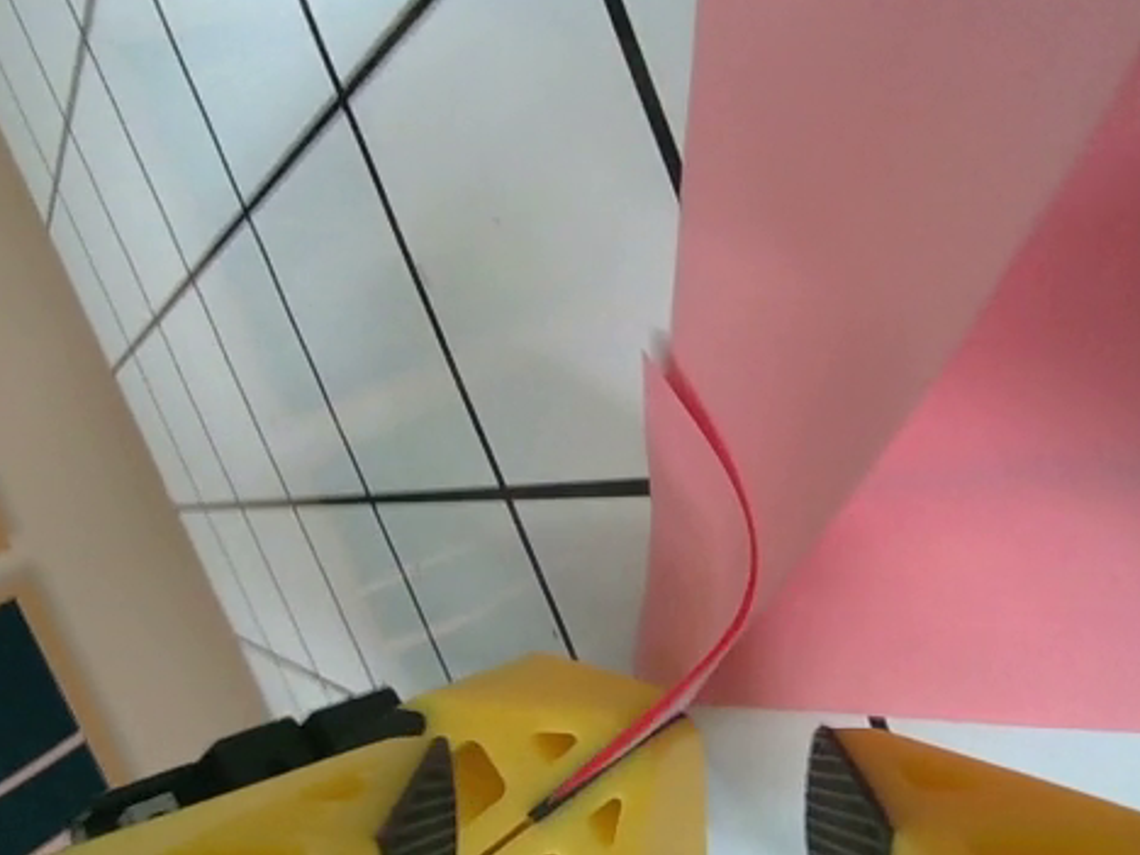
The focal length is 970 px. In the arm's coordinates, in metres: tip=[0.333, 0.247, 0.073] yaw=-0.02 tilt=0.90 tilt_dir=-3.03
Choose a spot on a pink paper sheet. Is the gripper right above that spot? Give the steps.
Pink paper sheet: pixel (1133, 490)
Where the gripper would land: (992, 527)
Gap right in the picture ~ 0.015 m
Gap up in the picture ~ 0.013 m
Picture right, in the arm's axes = (cos(yaw), sin(yaw)) = (cos(-0.02), sin(-0.02)) = (1.000, -0.020)
Picture up, in the arm's axes = (-sin(yaw), cos(yaw)) = (0.020, 1.000)
Move = gap right * picture right + gap up * picture up = 0.015 * (1.000, -0.020) + 0.013 * (0.020, 1.000) = (0.015, 0.013) m
Target = tip + move = (0.333, 0.247) + (0.015, 0.013) = (0.348, 0.260) m
Length of the move = sqrt(0.015**2 + 0.013**2) = 0.01985 m
Lined up (within 0.02 m)? 0.01985 < 0.02, so yes
